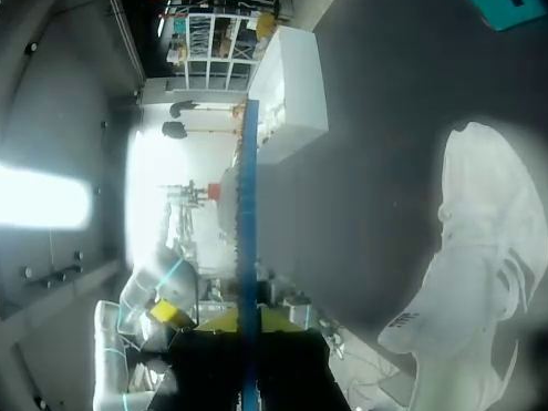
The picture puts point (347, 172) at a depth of 0.4 meters.
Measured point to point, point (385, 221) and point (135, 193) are 4.9 meters apart.
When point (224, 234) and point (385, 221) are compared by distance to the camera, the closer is point (385, 221).
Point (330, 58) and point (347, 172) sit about 0.3 meters from each other.
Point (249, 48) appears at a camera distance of 3.5 meters.
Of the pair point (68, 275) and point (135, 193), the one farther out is point (135, 193).
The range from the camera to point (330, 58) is 0.4 meters.
